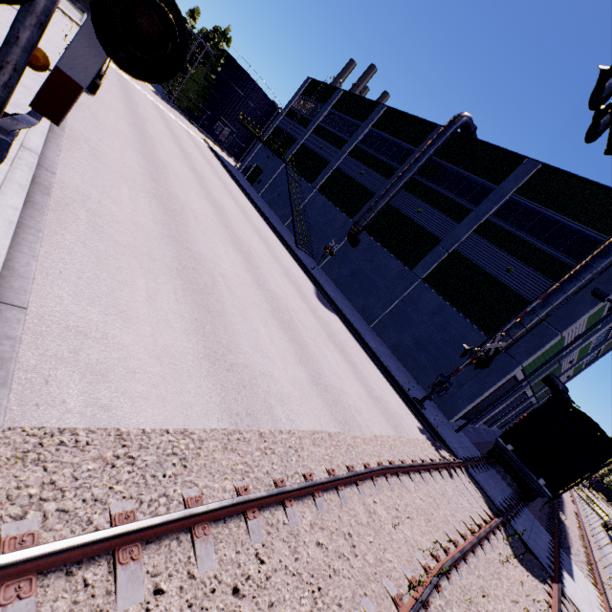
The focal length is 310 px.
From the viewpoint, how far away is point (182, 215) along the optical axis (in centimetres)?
1196

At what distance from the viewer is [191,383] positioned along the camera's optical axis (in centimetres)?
543

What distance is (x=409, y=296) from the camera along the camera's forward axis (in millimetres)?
21750

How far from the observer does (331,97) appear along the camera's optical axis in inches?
1400

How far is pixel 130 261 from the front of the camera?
6.96 metres

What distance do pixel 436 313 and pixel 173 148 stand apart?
21.3m

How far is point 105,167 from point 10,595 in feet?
36.8

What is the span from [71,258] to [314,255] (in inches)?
941

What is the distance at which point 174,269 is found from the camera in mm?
8195

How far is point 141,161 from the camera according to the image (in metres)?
13.5

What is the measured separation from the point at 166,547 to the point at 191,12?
328 feet

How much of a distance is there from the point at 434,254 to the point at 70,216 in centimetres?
2050

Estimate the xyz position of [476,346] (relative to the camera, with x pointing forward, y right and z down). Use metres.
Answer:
(18.17, 10.14, 2.41)

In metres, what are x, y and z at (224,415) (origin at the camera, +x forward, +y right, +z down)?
(5.42, -1.45, 1.94)

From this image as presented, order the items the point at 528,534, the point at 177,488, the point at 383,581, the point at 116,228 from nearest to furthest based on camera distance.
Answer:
the point at 177,488
the point at 383,581
the point at 116,228
the point at 528,534

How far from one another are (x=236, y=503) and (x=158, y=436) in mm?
1356

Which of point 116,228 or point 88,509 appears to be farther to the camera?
point 116,228

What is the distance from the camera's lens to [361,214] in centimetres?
2494

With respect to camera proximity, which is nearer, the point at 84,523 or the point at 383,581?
the point at 84,523

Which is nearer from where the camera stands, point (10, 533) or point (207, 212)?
point (10, 533)

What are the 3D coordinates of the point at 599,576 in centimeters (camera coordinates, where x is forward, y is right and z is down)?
(1477, 1414, 1304)

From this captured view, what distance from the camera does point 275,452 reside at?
18.0ft

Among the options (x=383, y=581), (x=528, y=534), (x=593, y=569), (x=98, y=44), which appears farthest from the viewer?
(x=593, y=569)
